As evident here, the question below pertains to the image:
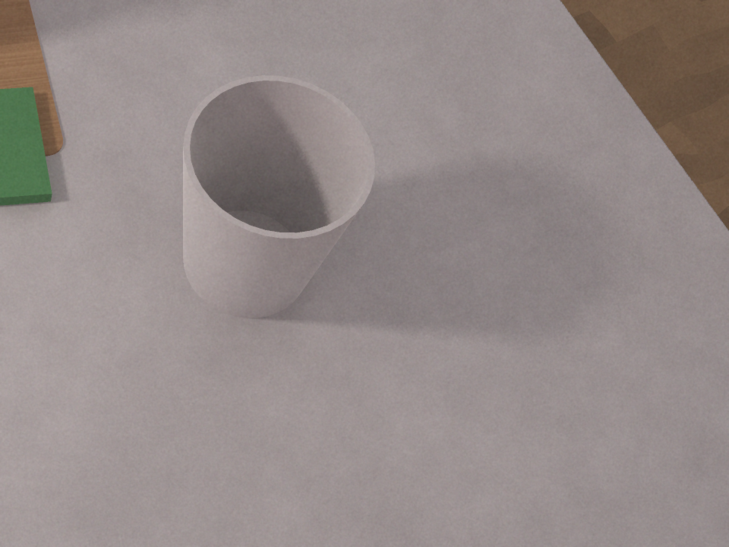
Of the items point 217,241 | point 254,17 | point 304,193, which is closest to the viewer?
point 217,241

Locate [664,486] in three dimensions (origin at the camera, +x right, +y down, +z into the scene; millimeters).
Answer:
(147, 104, 1036)

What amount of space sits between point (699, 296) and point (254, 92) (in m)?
0.268

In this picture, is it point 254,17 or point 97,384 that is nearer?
point 97,384

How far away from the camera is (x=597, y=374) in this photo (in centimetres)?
106.0

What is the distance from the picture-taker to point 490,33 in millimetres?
1157

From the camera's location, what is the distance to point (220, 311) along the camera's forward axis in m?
1.033

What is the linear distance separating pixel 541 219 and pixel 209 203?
0.734ft

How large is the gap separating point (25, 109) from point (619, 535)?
36.2 centimetres

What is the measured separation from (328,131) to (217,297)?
0.097 m

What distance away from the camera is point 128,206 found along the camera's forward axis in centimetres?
105.3

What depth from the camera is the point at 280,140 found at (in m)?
1.020

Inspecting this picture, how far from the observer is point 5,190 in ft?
3.385

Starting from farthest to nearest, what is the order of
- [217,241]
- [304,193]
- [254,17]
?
[254,17] → [304,193] → [217,241]

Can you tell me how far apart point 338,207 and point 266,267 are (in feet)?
0.183

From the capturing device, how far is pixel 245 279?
99.2 centimetres

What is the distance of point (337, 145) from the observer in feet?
3.288

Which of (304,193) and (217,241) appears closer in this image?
(217,241)

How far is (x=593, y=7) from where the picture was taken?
2157 mm

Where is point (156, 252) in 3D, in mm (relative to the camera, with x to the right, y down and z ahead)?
(-103, -10, 1042)

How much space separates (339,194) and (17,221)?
0.160m

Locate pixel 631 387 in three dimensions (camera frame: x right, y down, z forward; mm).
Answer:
(134, 57, 1061)
